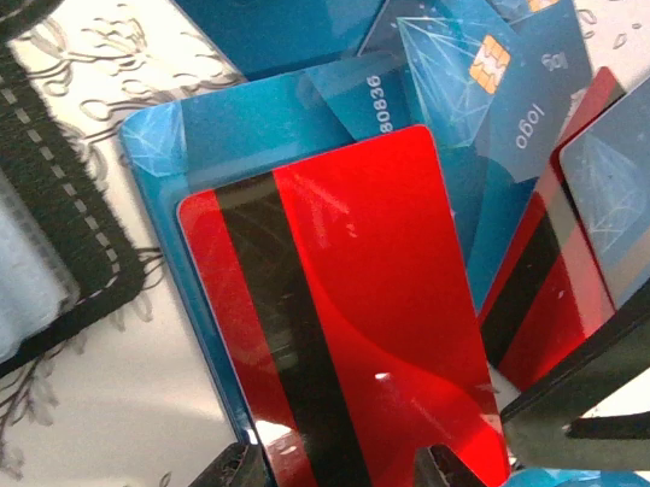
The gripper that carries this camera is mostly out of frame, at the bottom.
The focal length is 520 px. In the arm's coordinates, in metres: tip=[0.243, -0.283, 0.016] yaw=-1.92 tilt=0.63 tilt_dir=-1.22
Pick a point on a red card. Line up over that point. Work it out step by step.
Red card: at (322, 242)
Spot straight below the gripper: (323, 460)
Error right in the picture: about -0.001 m
Error up in the picture: about 0.042 m
Picture right, in the arm's axes = (cos(yaw), sin(yaw)) = (cos(-1.92), sin(-1.92)) = (-0.342, -0.940)
Picture up, in the arm's axes = (-sin(yaw), cos(yaw)) = (0.940, -0.342)
Move = error right * picture right + error up * picture up = -0.001 * (-0.342, -0.940) + 0.042 * (0.940, -0.342) = (0.040, -0.013) m
Goal = tip + move = (0.243, -0.283) + (0.040, -0.013) = (0.283, -0.296) m
Distance to move = sqrt(0.040^2 + (-0.013)^2) = 0.042 m
Already lined up (within 0.02 m)? 0.042 >= 0.02, so no
